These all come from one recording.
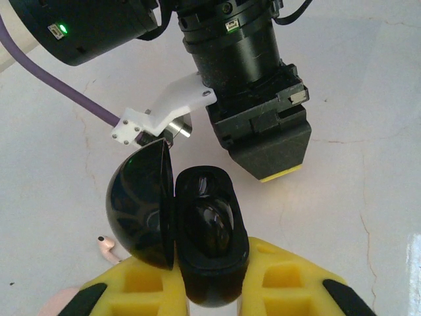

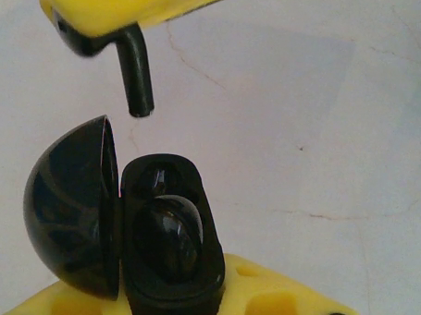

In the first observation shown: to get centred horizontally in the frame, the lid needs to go right.
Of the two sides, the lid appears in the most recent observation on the left.
